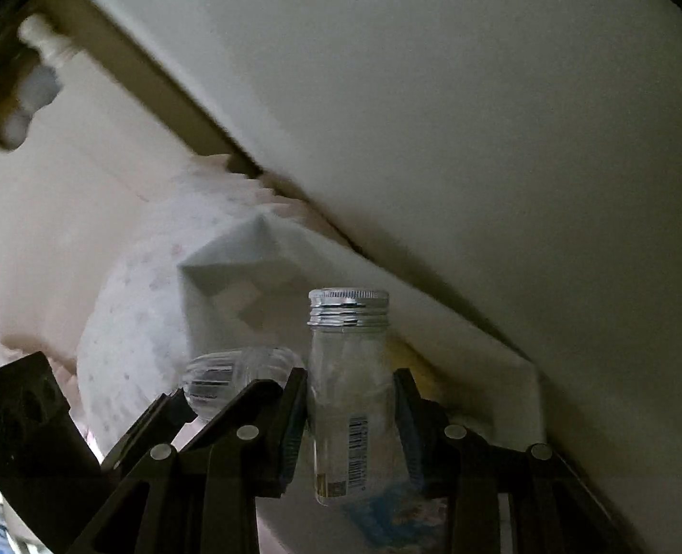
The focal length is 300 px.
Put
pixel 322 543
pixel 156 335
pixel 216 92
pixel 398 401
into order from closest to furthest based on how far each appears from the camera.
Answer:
pixel 398 401
pixel 322 543
pixel 216 92
pixel 156 335

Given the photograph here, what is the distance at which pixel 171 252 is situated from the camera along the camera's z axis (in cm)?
35.1

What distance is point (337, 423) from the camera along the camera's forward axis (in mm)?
98

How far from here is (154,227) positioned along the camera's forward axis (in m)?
0.372

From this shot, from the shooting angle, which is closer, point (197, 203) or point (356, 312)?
point (356, 312)

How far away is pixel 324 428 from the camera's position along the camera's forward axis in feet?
0.318

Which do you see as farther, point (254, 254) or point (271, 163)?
point (271, 163)

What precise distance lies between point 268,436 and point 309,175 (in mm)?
261

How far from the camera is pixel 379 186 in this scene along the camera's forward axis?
0.187 meters

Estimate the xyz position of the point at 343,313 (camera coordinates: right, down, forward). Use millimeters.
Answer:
(1, 14, 110)

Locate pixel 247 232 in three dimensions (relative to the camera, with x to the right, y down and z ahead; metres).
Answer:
(-0.091, -0.044, 0.273)

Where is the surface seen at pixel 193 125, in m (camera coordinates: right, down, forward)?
(-0.328, -0.342, 0.521)

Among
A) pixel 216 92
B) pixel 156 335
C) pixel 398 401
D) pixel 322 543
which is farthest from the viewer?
pixel 156 335

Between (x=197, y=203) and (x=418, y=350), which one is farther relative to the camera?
(x=197, y=203)

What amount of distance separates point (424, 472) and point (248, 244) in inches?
10.32

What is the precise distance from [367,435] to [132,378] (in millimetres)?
436

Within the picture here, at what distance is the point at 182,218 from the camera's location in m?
0.366

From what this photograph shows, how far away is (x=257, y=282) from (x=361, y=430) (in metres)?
0.246

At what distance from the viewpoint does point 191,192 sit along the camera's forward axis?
38.3cm

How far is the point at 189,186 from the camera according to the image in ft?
1.280

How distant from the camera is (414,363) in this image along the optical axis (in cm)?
23.8

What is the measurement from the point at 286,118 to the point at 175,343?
303 millimetres

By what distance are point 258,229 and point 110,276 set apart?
33.1cm
